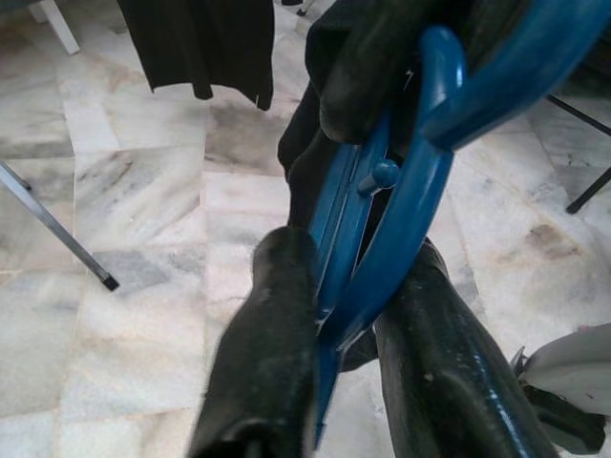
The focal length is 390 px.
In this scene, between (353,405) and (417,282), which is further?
(353,405)

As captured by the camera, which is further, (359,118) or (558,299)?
(558,299)

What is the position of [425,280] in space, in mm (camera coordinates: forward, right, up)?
(74, 22, -9)

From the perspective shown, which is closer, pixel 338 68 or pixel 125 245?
pixel 338 68

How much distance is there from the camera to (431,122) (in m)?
0.062

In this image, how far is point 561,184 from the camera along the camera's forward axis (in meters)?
1.015

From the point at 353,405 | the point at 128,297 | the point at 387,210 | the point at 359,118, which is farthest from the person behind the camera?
the point at 128,297

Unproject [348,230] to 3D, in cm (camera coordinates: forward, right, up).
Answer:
(8.3, 0.8, 0.0)

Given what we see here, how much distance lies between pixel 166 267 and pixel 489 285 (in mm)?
723

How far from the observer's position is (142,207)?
93.7cm

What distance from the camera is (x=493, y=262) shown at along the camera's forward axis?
2.938 feet

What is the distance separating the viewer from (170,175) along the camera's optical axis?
98.8 centimetres

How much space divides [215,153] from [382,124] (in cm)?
98.6

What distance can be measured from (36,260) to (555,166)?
131.3 cm

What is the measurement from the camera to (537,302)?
0.855 m

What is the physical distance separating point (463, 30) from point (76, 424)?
2.822 ft

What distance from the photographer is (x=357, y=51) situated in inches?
3.50

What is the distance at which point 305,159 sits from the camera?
0.157 m

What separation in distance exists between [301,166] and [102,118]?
3.718 feet

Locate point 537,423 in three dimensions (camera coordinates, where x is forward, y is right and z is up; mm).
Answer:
(61, 35, -30)

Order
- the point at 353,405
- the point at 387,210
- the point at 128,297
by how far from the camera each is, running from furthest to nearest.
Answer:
the point at 128,297 → the point at 353,405 → the point at 387,210

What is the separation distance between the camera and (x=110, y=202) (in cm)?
94.3

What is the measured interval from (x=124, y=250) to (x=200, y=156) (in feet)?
1.023
